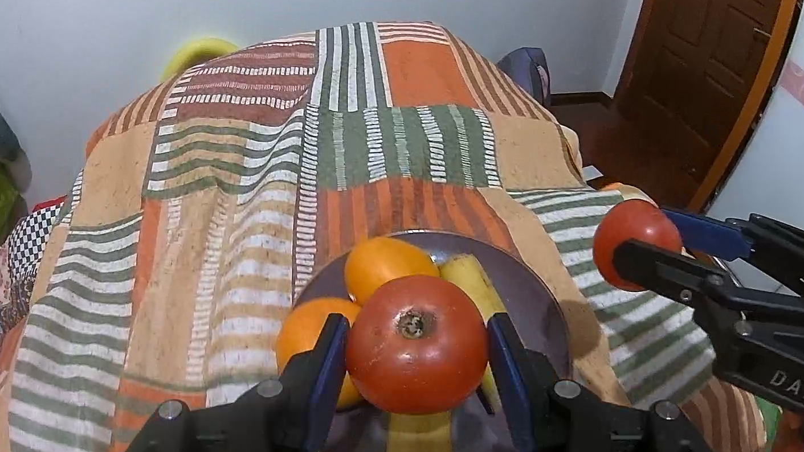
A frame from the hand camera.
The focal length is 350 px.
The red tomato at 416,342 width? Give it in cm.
Approximately 4.4 centimeters.
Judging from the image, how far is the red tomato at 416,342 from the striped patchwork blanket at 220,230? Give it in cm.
I'd say 26.5 centimeters.
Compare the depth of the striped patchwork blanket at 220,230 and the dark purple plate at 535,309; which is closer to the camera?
The dark purple plate, it seems.
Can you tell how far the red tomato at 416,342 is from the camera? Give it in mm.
It's roughly 97 millimeters from the lens.
